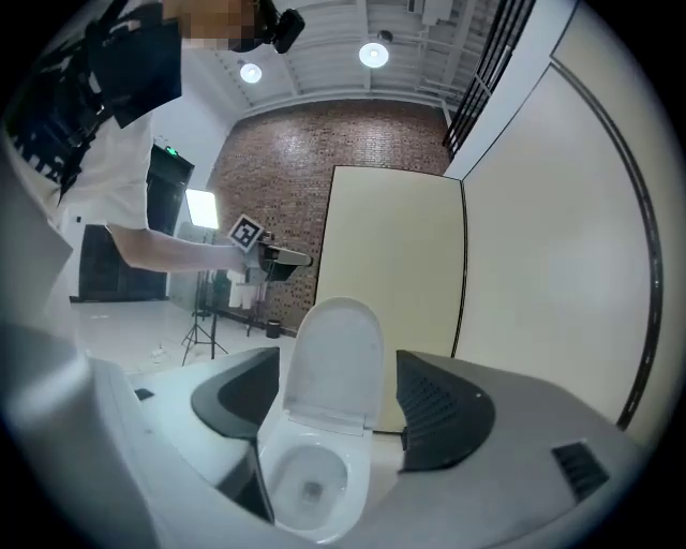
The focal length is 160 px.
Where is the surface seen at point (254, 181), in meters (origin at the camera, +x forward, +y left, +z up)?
(2.902, 1.745, 1.894)

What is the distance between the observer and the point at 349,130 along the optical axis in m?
2.719

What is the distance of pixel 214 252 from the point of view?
0.308 m

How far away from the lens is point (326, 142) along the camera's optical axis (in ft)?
9.049

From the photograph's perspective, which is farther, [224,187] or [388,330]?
[224,187]

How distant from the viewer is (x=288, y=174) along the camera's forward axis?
9.165ft

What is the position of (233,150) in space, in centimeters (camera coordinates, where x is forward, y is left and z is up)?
(311.7, 268.6, 311.6)

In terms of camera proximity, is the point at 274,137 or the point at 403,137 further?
the point at 274,137

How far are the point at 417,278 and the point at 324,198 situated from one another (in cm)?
229.9

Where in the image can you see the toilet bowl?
(312,481)

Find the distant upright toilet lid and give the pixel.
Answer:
(337, 332)

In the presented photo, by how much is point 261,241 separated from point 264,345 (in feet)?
7.116

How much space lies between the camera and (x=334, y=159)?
2689mm

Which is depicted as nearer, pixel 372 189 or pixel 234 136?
pixel 372 189

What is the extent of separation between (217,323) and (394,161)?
14.087 ft

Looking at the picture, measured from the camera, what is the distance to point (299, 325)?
8.324 ft

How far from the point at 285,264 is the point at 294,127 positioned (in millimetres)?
4290

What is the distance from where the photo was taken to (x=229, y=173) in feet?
9.986

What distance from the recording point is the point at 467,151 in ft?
4.866
